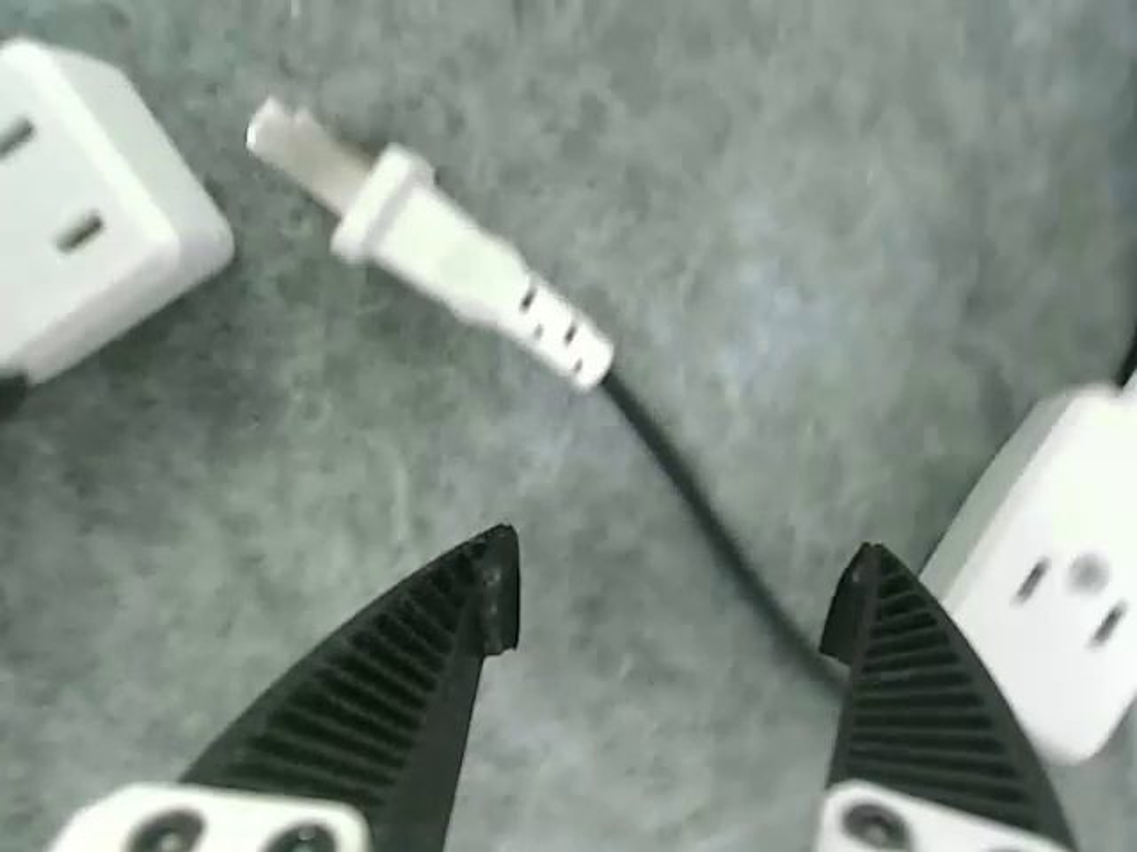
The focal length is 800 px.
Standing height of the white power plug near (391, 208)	0.8 in
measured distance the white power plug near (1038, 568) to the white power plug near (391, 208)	4.2 in
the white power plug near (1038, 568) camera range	4.8 in
